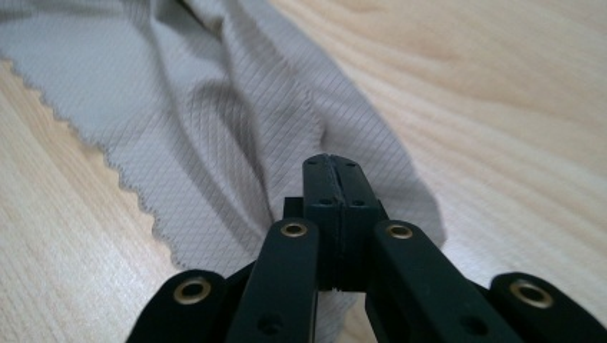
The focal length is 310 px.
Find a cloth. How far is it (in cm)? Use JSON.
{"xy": [191, 85], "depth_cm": 13.7}
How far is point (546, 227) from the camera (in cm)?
11.9
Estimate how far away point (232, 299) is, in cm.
6.1
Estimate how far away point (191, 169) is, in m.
0.132
